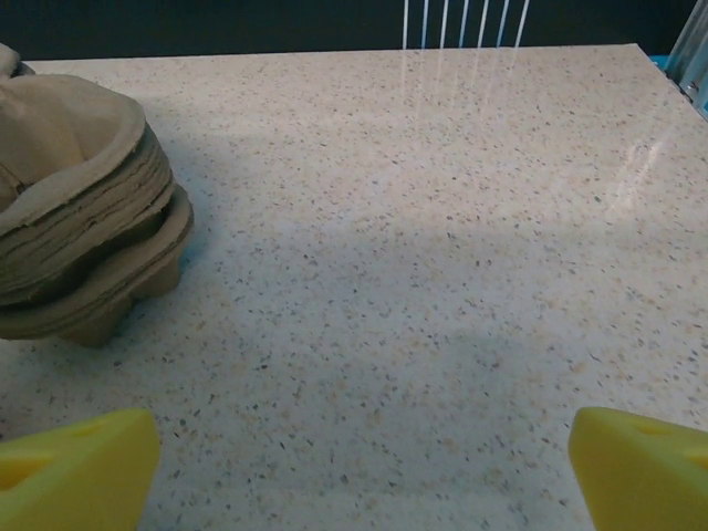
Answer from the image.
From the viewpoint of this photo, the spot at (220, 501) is 0.173m away.
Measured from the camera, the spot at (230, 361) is 0.214m away.
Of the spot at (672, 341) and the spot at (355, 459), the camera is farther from the spot at (672, 341).
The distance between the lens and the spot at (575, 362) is 0.207m.
